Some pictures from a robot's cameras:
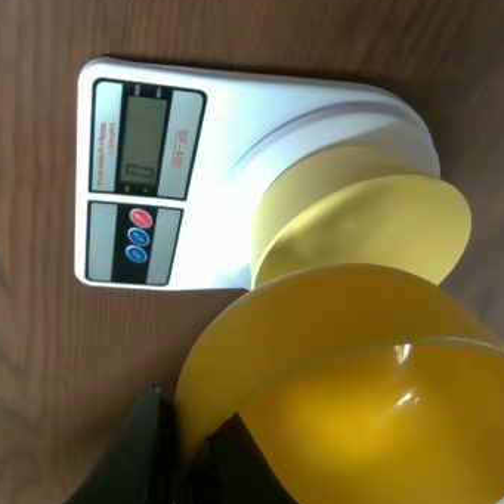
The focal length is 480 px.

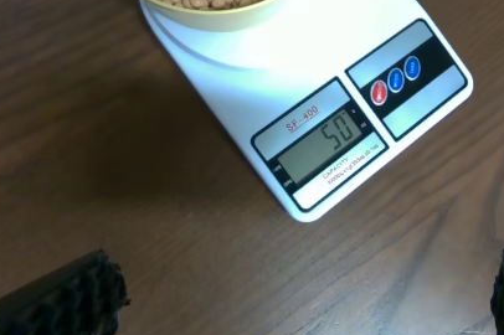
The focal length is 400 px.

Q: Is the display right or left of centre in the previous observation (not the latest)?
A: Left.
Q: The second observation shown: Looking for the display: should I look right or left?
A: Right.
